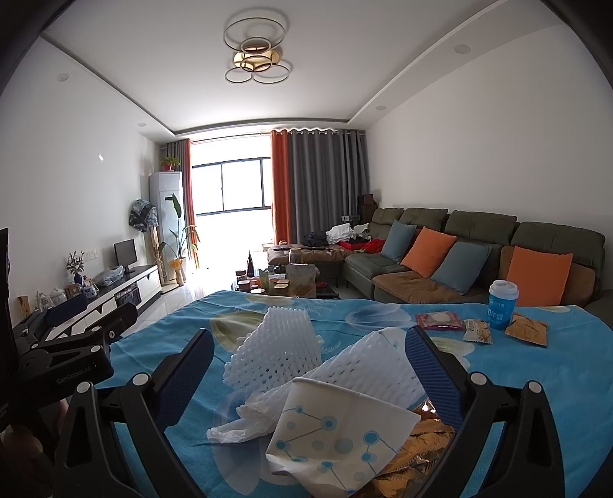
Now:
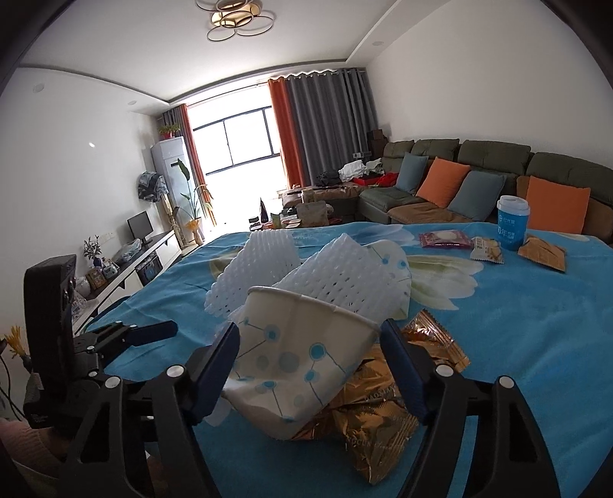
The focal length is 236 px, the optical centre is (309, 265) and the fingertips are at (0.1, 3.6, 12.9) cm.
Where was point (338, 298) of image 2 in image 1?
[373, 388]
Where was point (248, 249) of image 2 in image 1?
[267, 324]
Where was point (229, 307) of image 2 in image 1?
[248, 380]
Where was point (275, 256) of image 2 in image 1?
[294, 335]
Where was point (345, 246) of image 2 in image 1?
[376, 343]
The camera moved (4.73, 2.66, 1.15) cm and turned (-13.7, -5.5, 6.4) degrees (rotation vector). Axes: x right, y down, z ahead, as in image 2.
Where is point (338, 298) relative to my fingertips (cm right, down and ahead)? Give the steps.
In image 1: (373, 388)
Lens distortion: too large to triangulate
Depth by eye ≈ 15.1 cm
Right of the camera = (x − centre x) × depth ÷ focal length = (338 − 309) × 15.1 ÷ 236 = 1.9 cm
Down from the camera = (y − centre y) × depth ÷ focal length = (298 − 265) × 15.1 ÷ 236 = 2.1 cm
From the fingertips = (right, down, depth) − fingertips = (1.9, 2.1, 15.1) − (0.1, 3.6, 12.9) = (1.8, -1.5, 2.2) cm
If I closed now, would that point be between the fingertips? no
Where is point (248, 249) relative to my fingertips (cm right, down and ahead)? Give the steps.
In image 1: (267, 324)
Lens distortion: small
With the camera's turn undone = (267, 324) rotated by (13.7, 5.5, -6.4) degrees = (294, 269)
Shift in x = 294 − 248 = 46 px
Pixels from centre = 294 − 309 = -15 px
Depth = (focal length × move right − pixels from centre × move ahead) ÷ shift = (236 × 4.73 − (-15) × 1.15) ÷ 46 = (1116.28 − (-17.25)) ÷ 46 = 1133.53 ÷ 46 = 24.6 cm
Right of the camera ≈ -6.5 cm
Down from the camera ≈ -1.8 cm
From the fingertips = (right, down, depth) − fingertips = (-6.5, -1.8, 24.6) − (0.1, 3.6, 12.9) = (-6.6, -5.4, 11.7) cm
If I closed now, would that point be between the fingertips? no
